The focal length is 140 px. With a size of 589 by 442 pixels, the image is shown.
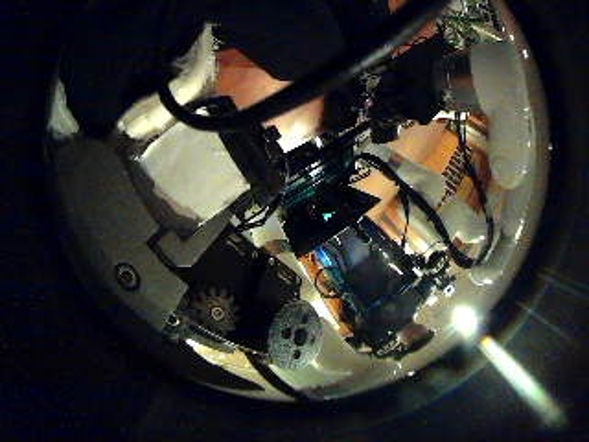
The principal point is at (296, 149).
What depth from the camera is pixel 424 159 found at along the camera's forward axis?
3705 millimetres

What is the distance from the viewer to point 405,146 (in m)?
2.420

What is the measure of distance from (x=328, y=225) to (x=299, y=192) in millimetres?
166

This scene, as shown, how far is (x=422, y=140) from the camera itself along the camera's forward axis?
285.6 cm

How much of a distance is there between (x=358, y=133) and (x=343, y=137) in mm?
53

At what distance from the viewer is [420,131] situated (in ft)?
8.367

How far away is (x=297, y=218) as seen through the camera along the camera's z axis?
538mm

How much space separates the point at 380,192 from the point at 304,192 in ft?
10.503

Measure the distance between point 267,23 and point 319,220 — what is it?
1.948ft

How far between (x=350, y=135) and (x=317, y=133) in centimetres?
21.0

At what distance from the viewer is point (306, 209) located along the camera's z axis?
53.6cm

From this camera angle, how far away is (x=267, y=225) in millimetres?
367

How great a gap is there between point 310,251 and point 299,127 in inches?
14.96

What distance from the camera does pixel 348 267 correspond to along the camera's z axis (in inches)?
23.40

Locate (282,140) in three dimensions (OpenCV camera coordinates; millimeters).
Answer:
(-29, -17, 283)

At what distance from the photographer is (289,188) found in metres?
0.437

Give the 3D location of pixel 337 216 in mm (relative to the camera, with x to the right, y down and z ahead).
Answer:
(153, 250, 476)

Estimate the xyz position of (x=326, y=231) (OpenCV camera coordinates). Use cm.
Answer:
(10.4, 28.4, 43.4)
